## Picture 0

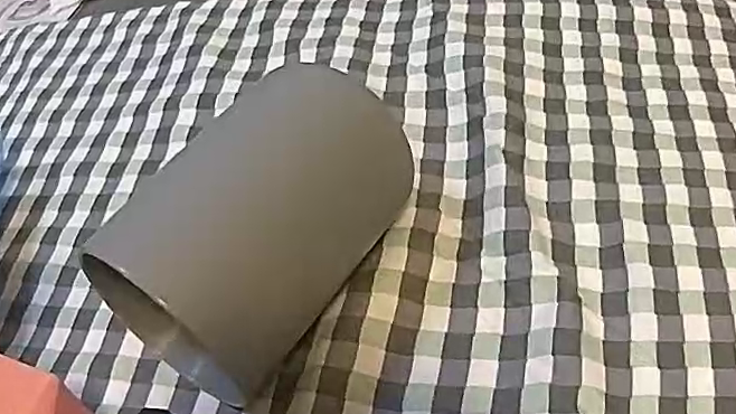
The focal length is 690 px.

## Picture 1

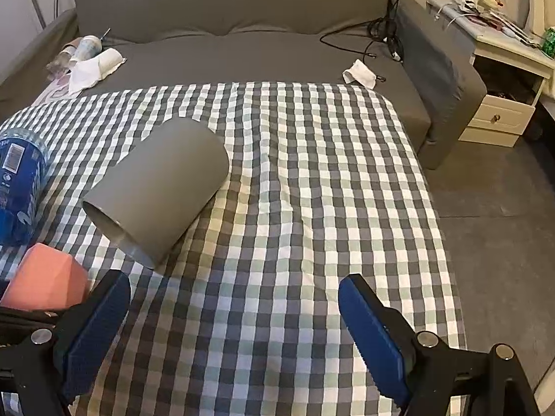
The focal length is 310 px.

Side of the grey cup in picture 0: left.
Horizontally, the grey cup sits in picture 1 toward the left.
